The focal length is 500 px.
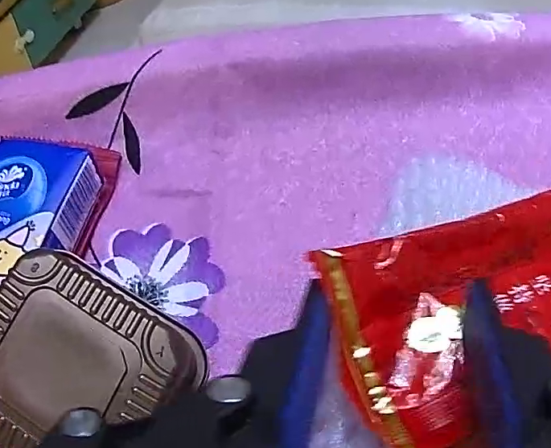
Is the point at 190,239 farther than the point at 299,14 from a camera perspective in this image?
No

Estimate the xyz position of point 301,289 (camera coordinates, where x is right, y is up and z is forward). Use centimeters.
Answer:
(0.8, -2.2, 16.6)

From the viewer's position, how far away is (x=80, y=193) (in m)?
0.179

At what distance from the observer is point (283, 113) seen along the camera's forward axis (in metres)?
0.206

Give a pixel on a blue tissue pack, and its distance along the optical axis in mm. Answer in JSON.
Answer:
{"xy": [18, 218], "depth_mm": 164}

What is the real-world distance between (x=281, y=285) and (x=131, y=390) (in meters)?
0.066

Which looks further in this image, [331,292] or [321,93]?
[321,93]

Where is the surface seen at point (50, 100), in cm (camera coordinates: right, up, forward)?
(-11.0, 5.4, 21.3)

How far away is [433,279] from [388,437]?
4.2 centimetres

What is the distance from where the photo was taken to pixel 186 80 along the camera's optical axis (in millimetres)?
209

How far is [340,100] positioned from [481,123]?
0.204 feet

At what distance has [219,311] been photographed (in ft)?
0.543

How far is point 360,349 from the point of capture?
0.114m

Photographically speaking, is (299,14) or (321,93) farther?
(299,14)

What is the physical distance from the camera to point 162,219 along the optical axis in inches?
7.54

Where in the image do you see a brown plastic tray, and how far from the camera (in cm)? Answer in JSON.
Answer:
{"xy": [75, 363], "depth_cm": 12.2}

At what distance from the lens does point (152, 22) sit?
1.380m

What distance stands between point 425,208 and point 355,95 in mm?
61

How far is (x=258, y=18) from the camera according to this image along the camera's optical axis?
4.224 ft
